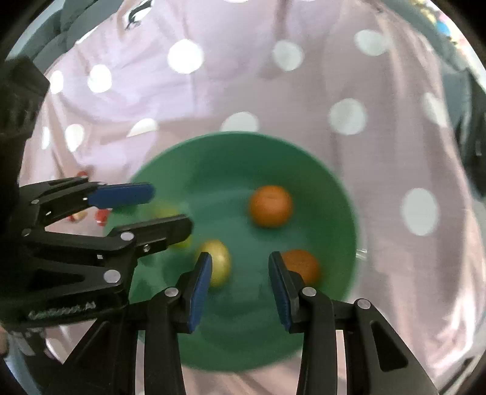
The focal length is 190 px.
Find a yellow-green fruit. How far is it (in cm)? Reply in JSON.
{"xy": [220, 254], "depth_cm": 15.1}
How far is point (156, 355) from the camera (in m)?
0.040
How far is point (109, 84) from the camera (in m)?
0.253
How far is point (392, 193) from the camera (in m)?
0.209
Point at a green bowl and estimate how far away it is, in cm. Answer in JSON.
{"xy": [206, 179], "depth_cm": 21.9}
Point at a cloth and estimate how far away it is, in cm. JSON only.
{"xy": [340, 78], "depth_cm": 23.9}
